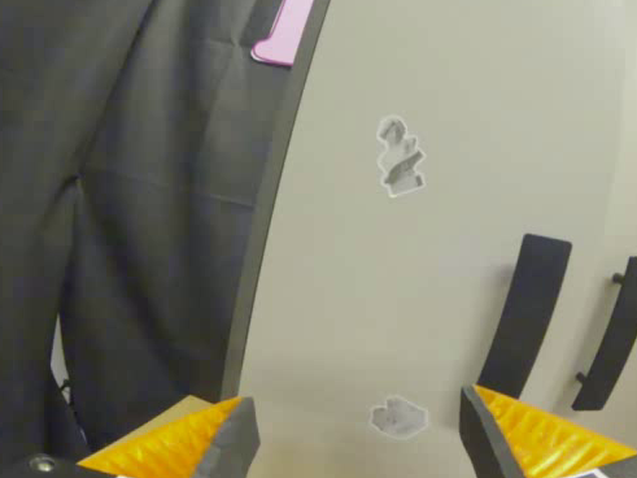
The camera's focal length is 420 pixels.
> How far does the point at (200, 20) lie from the point of view of this shot?
88.7 centimetres
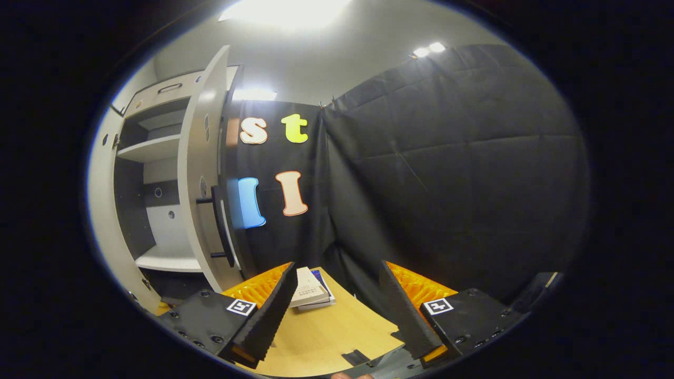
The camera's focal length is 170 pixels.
> How far does the point at (439, 158) lie from the point of view of this shot?
54.6 centimetres
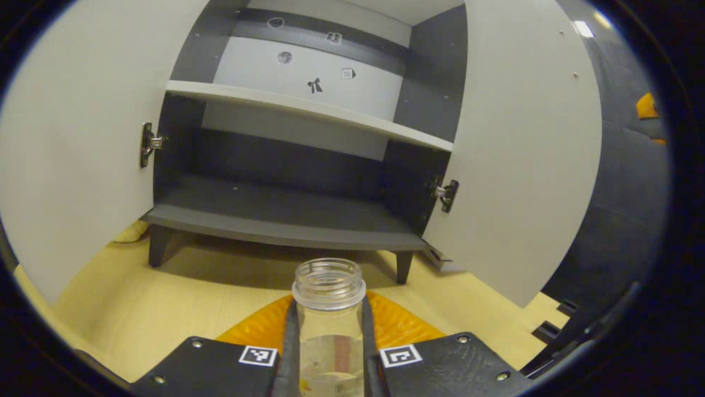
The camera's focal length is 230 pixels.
> How far does the point at (362, 198) lie from the point of view of this shot?
62.0 centimetres
